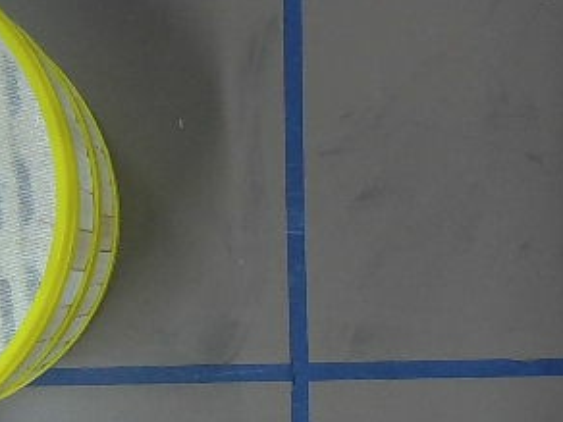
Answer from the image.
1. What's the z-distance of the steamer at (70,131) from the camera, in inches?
14.6 in
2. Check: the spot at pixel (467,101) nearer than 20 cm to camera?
nope
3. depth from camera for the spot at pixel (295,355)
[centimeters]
48.4 cm
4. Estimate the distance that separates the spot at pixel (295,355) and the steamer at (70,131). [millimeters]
185 mm
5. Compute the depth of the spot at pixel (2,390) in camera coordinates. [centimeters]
37.9 cm
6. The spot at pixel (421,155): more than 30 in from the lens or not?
nope
